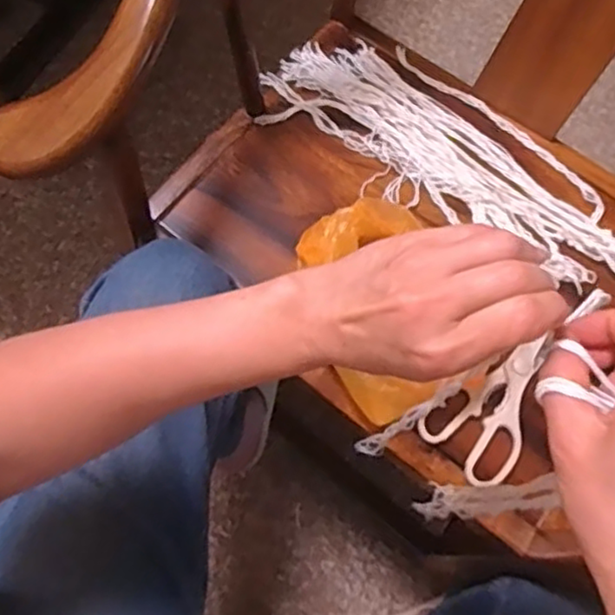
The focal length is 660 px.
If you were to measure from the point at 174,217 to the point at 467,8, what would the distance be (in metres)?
1.066

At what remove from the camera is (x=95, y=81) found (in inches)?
18.69

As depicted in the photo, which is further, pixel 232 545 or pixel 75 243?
pixel 75 243

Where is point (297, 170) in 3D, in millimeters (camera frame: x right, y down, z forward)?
(-13, -162, 758)

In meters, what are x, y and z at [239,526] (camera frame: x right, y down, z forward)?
(-0.102, 0.305, 1.053)

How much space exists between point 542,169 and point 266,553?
0.665 meters

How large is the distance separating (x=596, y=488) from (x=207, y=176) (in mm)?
559

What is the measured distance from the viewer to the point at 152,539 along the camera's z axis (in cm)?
54.5

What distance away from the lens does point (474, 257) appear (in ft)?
0.992

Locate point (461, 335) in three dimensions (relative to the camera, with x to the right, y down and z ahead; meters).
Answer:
(0.066, 0.009, 0.298)

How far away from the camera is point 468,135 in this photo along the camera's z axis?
78.1cm

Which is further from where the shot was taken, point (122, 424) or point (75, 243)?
point (75, 243)

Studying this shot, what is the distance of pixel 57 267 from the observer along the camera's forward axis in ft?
3.843

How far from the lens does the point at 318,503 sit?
1.080 metres

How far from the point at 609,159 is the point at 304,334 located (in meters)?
1.217

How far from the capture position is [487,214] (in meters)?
0.749

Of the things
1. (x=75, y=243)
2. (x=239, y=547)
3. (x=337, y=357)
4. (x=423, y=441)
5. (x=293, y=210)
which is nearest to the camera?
(x=337, y=357)

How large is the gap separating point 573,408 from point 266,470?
82.9 centimetres

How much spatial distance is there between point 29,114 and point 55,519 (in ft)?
0.965

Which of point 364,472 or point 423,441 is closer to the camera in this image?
point 423,441

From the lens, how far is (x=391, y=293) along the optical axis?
0.309m

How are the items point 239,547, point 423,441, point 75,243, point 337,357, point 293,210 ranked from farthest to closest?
point 75,243 > point 239,547 > point 293,210 > point 423,441 > point 337,357

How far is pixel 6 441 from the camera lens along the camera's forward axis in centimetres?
33.9
